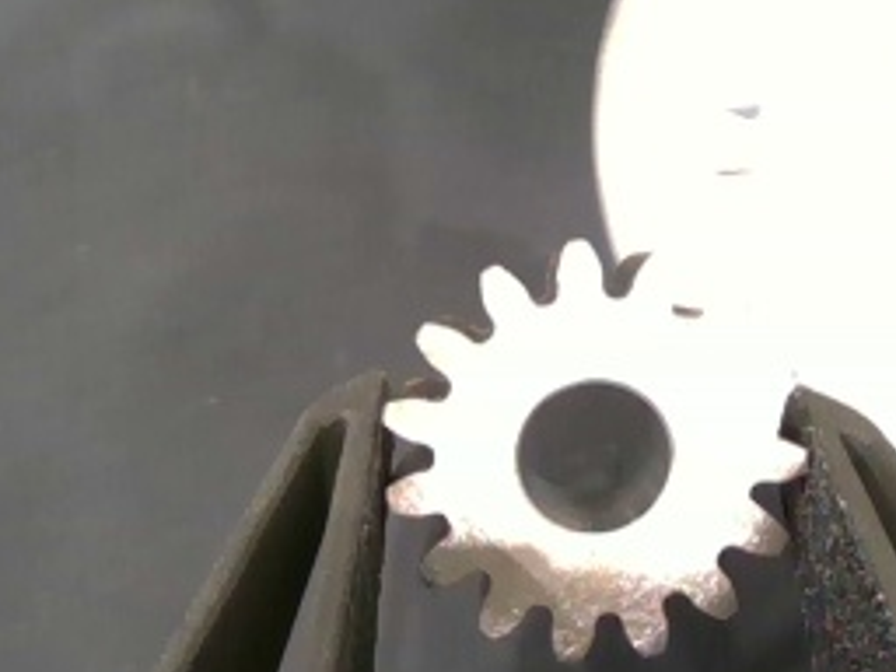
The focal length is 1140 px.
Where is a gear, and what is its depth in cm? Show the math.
Position in the image: (617, 393)
Edge pixels: (421, 336), (722, 570)
Size in pixels = sqrt((722 - 421)^2 + (570 - 336)^2) = 381 px
Physical size ≈ 3.6 cm
Distance from the camera = focal length * physical size / size in pixels = 1140 * 3.6 / 381 = 10.8 cm
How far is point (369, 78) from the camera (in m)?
0.18
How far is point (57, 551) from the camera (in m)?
0.18
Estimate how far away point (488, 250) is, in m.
0.18
